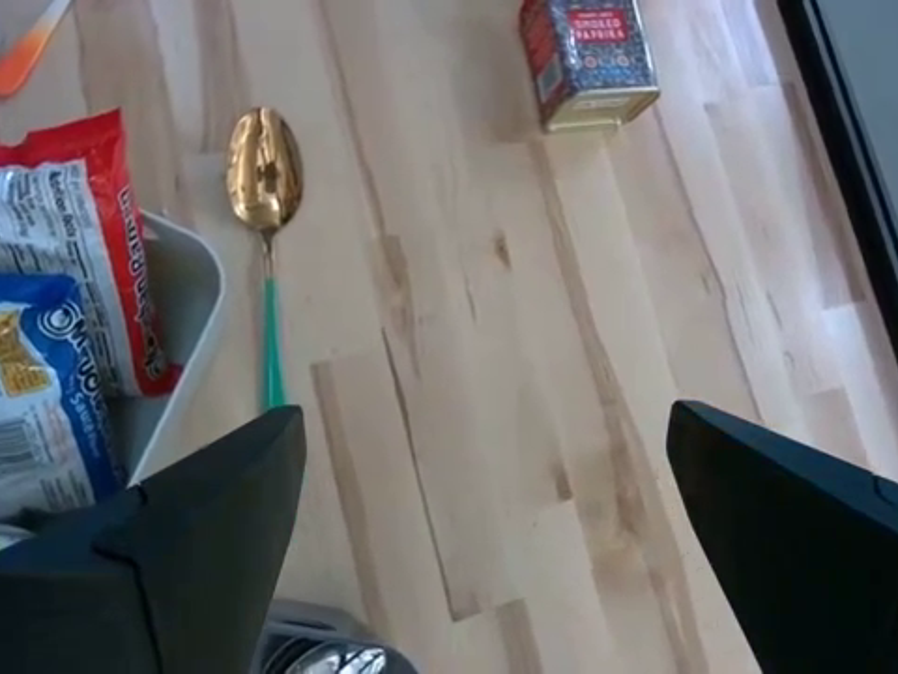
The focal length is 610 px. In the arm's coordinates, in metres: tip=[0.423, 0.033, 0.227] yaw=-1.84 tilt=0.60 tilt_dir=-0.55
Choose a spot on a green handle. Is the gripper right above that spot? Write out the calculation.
Green handle: pixel (274, 373)
Going straight down, the gripper lands at: (383, 455)
Error right in the picture ~ -0.060 m
Error up in the picture ~ 0.043 m
Picture right, in the arm's axes = (cos(yaw), sin(yaw)) = (cos(-1.84), sin(-1.84)) = (-0.266, -0.964)
Picture up, in the arm's axes = (-sin(yaw), cos(yaw)) = (0.964, -0.266)
Move = error right * picture right + error up * picture up = -0.060 * (-0.266, -0.964) + 0.043 * (0.964, -0.266) = (0.057, 0.046) m
New position = tip + move = (0.423, 0.033) + (0.057, 0.046) = (0.480, 0.079) m
Distance to move = sqrt(0.057**2 + 0.046**2) = 0.073 m
Lined up (within 0.02 m)? 0.073 >= 0.02, so no
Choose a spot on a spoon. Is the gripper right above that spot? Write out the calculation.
Spoon: pixel (262, 152)
Going straight down, the gripper lands at: (383, 455)
Error right in the picture ~ -0.071 m
Error up in the picture ~ 0.155 m
Picture right, in the arm's axes = (cos(yaw), sin(yaw)) = (cos(-1.84), sin(-1.84)) = (-0.266, -0.964)
Picture up, in the arm's axes = (-sin(yaw), cos(yaw)) = (0.964, -0.266)
Move = error right * picture right + error up * picture up = -0.071 * (-0.266, -0.964) + 0.155 * (0.964, -0.266) = (0.168, 0.027) m
New position = tip + move = (0.423, 0.033) + (0.168, 0.027) = (0.591, 0.060) m
Distance to move = sqrt(0.168**2 + 0.027**2) = 0.170 m
Lined up (within 0.02 m)? 0.170 >= 0.02, so no
